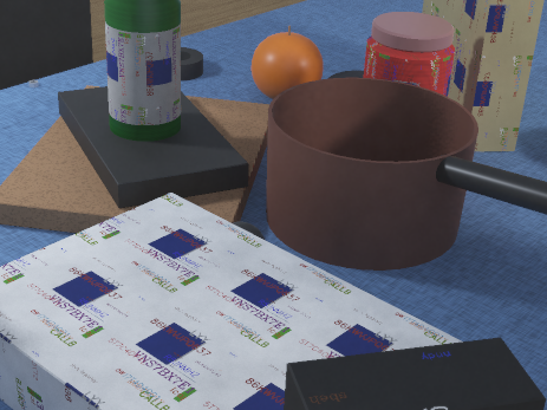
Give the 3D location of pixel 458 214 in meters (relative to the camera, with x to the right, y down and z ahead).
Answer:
(0.151, 0.008, 0.759)

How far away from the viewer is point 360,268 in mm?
733

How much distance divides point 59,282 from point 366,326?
0.649 ft

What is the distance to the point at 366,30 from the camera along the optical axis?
1.25m

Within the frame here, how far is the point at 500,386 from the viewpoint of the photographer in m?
0.35

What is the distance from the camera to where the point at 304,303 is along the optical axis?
595 mm

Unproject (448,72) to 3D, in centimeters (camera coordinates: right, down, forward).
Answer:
(15.8, -11.9, 84.5)

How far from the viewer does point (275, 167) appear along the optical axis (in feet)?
2.44

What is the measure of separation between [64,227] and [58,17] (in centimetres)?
137.6

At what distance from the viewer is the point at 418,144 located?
2.752 ft

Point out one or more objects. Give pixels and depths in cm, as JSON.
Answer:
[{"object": "box", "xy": [164, 349], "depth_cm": 54.7}, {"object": "pot", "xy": [397, 196], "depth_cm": 70.1}, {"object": "bottle", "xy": [143, 49], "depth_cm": 77.6}]

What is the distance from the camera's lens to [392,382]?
0.34 m

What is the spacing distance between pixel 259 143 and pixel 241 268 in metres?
0.27

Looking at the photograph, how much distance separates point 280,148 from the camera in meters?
0.73

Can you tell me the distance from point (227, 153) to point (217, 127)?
0.350 feet
